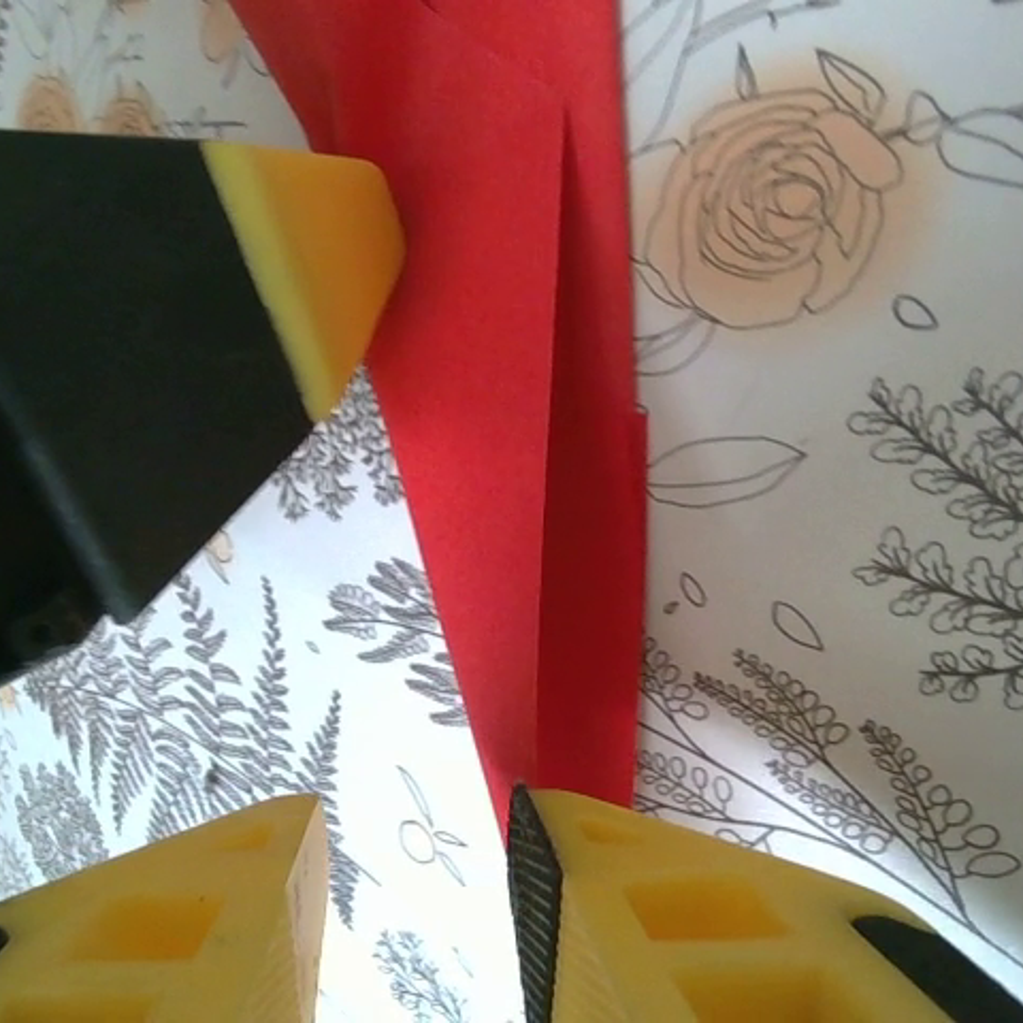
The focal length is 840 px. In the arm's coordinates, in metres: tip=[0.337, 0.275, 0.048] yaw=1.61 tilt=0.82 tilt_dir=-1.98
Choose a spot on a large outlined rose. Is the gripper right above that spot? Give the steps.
Large outlined rose: at (770, 214)
Going straight down, the gripper lands at: (587, 740)
Offset right in the picture ≈ 0.023 m
Offset up in the picture ≈ 0.068 m
Picture right, in the arm's axes = (cos(yaw), sin(yaw)) = (cos(1.61), sin(1.61)) = (-0.039, 0.999)
Picture up, in the arm's axes = (-sin(yaw), cos(yaw)) = (-0.999, -0.039)
Move = offset right × picture right + offset up × picture up = 0.023 × (-0.039, 0.999) + 0.068 × (-0.999, -0.039) = (-0.069, 0.020) m
New position = tip + move = (0.337, 0.275) + (-0.069, 0.020) = (0.268, 0.295) m
Length of the move = √((-0.069)² + 0.020²) = 0.072 m
Lined up (within 0.02 m)? 0.072 ≥ 0.02, so no
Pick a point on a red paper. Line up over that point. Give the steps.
Red paper: at (484, 105)
Going straight down, the gripper lands at: (587, 740)
Offset right in the picture ≈ -0.015 m
Offset up in the picture ≈ 0.089 m
Picture right, in the arm's axes = (cos(yaw), sin(yaw)) = (cos(1.61), sin(1.61)) = (-0.039, 0.999)
Picture up, in the arm's axes = (-sin(yaw), cos(yaw)) = (-0.999, -0.039)
Move = offset right × picture right + offset up × picture up = -0.015 × (-0.039, 0.999) + 0.089 × (-0.999, -0.039) = (-0.088, -0.018) m
New position = tip + move = (0.337, 0.275) + (-0.088, -0.018) = (0.249, 0.257) m
Length of the move = √((-0.088)² + (-0.018)²) = 0.090 m
Already lined up (within 0.02 m)? 0.090 ≥ 0.02, so no
